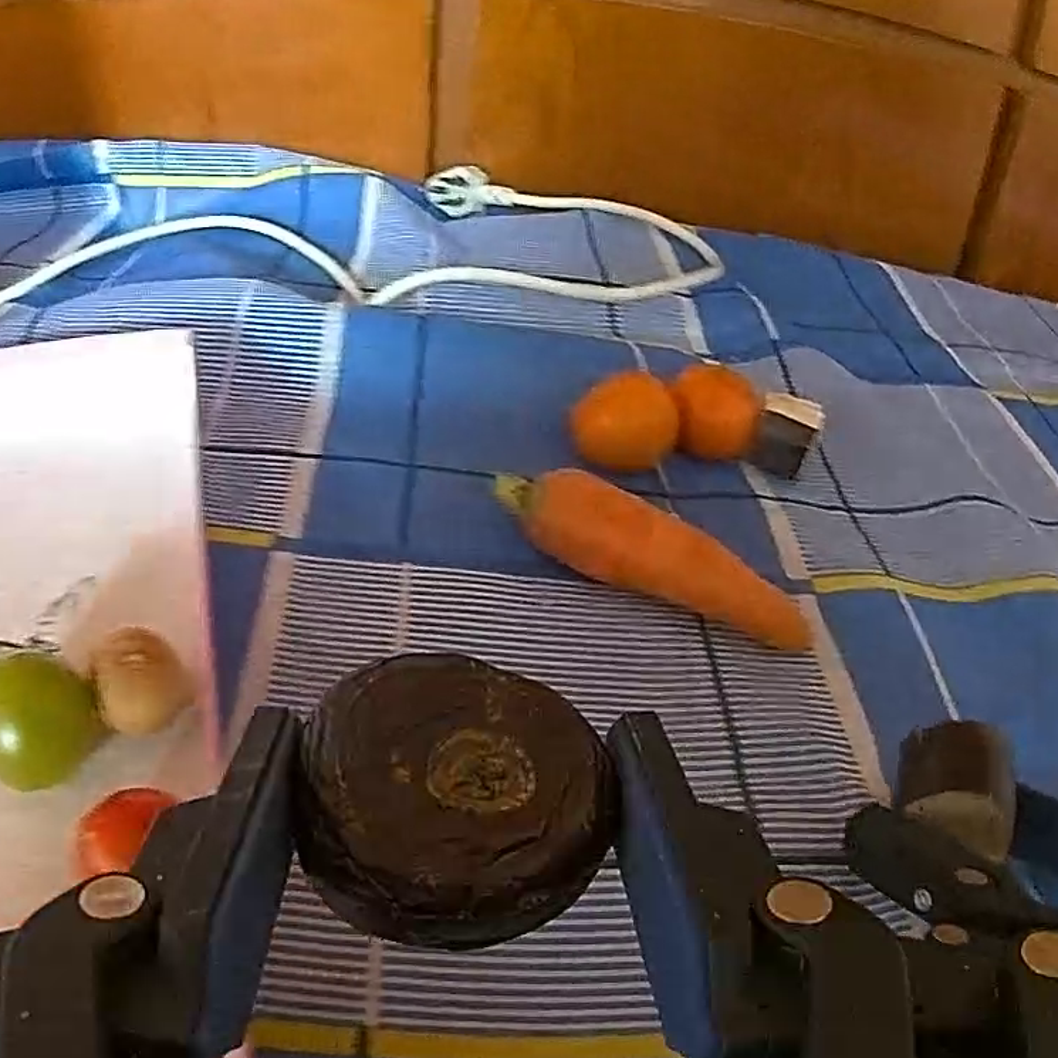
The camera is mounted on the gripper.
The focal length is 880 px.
Imagine the robot picked up the red tomato near (107, 841) and placed it at the dark round fruit near (455, 797). Would it have moved the object closer to the camera or farther from the camera? -> closer
Moving the red tomato near (107, 841) toward the dark round fruit near (455, 797): is that a move to the left or to the right in this view? -> right
Is the dark round fruit near (455, 797) too wide to fit between gripper fingers that open to 9 cm? True or false? -> false
